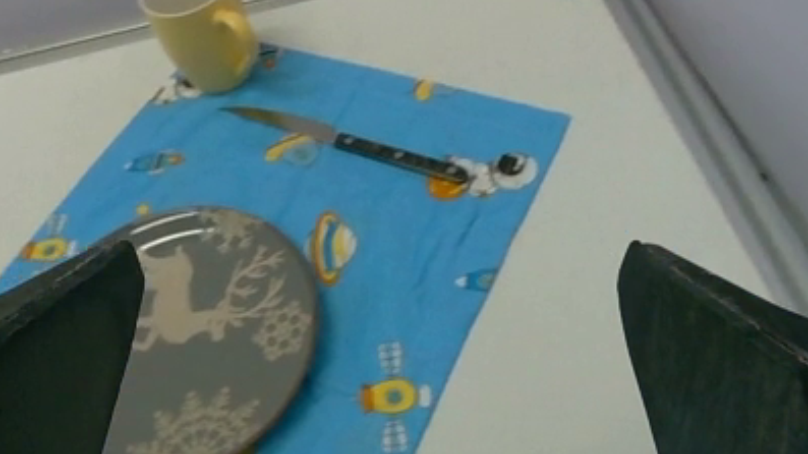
Q: Robot, is the grey reindeer plate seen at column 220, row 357 under 78 cm from your finger tips? Return a boolean.
A: true
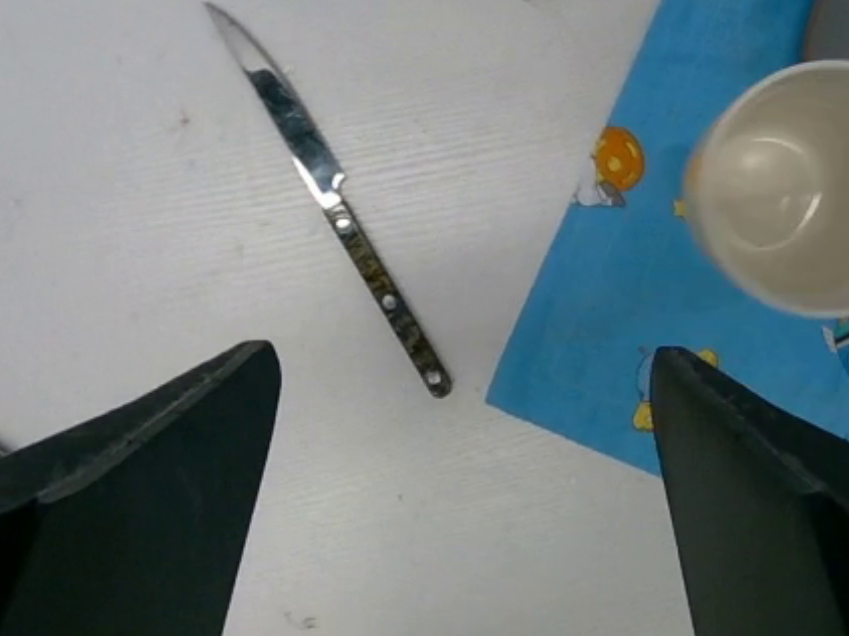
Q: Robot, is the knife under 50 cm from your finger tips? Return a boolean.
A: true
